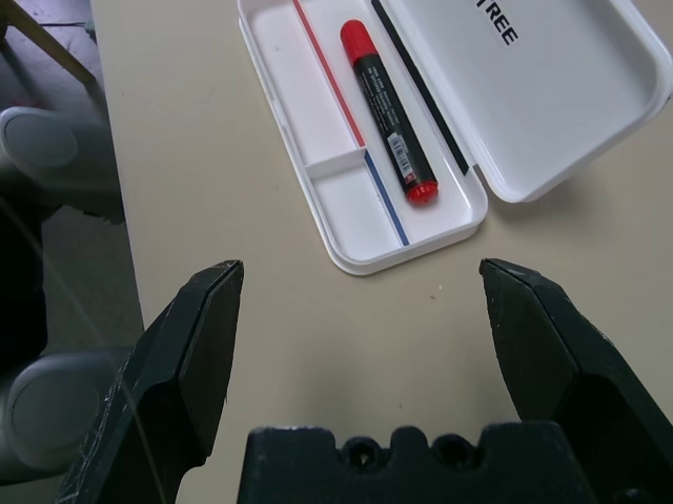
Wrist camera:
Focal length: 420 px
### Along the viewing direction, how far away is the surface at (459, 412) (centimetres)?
Around 19.5 cm

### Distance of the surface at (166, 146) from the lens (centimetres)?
Around 23.9 cm

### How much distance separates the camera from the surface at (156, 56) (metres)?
Around 0.259 m

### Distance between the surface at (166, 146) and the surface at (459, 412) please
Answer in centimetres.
Around 21.2 cm

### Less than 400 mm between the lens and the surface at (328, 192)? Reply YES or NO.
YES

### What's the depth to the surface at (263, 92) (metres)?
Around 0.252 m

